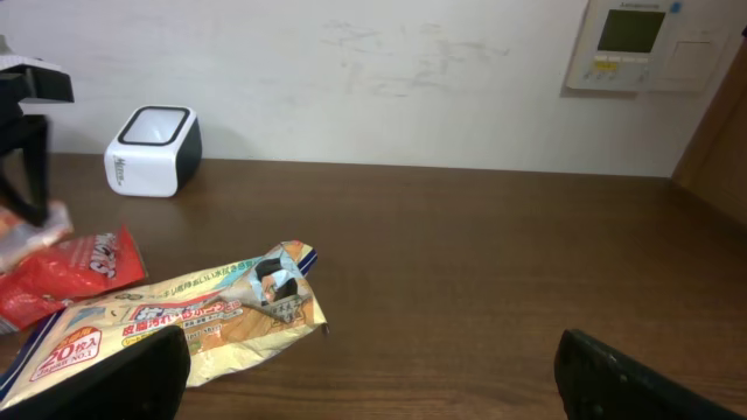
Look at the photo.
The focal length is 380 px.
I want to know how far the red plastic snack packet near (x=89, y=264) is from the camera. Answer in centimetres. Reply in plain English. In this image, the depth of the red plastic snack packet near (x=89, y=264) is roughly 30.3 centimetres.
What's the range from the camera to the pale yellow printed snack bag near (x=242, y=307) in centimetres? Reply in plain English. Measured from the camera, the pale yellow printed snack bag is 26.5 centimetres away.
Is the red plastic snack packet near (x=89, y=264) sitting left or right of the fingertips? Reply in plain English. The red plastic snack packet near (x=89, y=264) lies to the gripper's left.
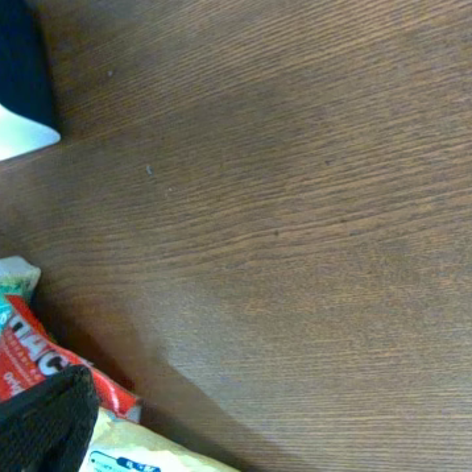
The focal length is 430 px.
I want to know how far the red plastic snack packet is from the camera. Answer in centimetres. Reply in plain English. In this image, the depth of the red plastic snack packet is roughly 29.3 centimetres.
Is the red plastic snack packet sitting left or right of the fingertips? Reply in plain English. The red plastic snack packet lies to the gripper's left.
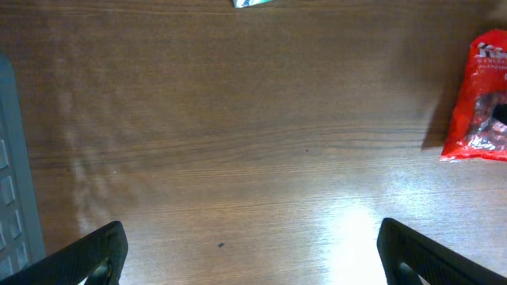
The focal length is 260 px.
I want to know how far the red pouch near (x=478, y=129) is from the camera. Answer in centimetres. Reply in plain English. In this image, the depth of the red pouch is roughly 31.1 centimetres.
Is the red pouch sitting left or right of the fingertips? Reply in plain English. The red pouch lies to the gripper's right.
